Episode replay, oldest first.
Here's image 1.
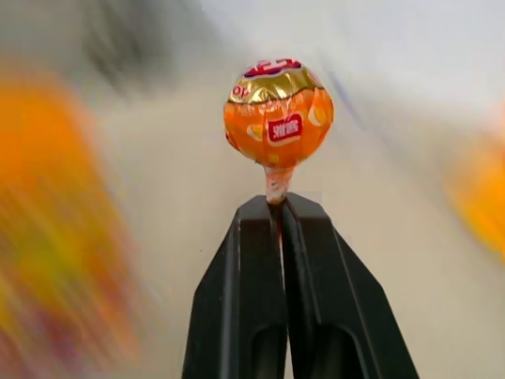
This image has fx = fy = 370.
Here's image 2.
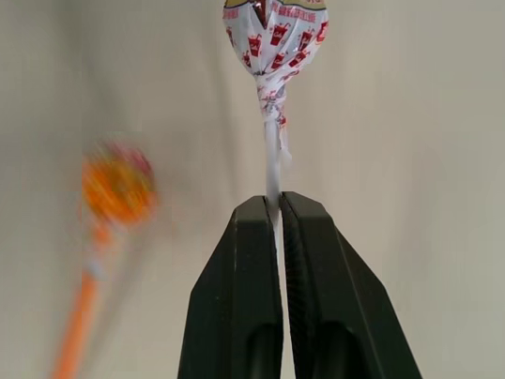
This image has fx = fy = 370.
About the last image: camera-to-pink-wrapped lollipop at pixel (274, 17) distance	101 millimetres
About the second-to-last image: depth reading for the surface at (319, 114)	86 millimetres
